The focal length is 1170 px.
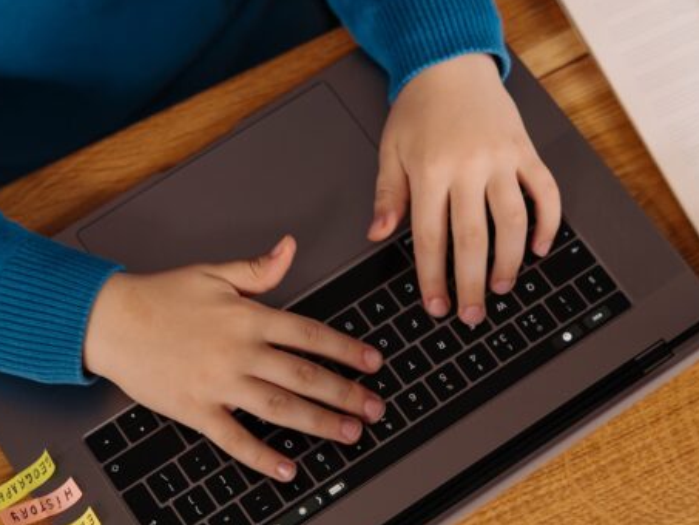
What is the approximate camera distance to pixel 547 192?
0.75 m

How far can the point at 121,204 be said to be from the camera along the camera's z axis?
0.82 meters

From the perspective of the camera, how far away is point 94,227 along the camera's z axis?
2.69 feet

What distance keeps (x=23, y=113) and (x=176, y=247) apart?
33 cm

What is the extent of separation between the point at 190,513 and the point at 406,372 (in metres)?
0.16

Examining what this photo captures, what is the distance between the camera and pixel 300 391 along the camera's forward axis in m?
0.73

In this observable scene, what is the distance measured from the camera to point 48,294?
0.76 meters

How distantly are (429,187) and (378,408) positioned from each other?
0.15 m

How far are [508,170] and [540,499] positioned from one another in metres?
0.22

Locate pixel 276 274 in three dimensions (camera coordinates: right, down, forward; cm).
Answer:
(-4, 1, 75)

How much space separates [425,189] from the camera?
2.46 feet

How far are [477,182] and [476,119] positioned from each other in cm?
4

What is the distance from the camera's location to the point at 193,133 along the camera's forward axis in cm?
84

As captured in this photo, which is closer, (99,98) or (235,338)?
(235,338)

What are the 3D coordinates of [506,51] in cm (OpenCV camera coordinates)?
(11, -14, 81)

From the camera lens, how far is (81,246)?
0.82 m

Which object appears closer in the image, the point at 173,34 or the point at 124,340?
the point at 124,340

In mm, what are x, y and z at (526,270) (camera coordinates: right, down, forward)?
(114, 5, 743)

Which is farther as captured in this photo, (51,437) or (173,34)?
(173,34)

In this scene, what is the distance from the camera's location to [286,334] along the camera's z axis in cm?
74

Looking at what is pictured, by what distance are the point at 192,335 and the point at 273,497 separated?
112 millimetres
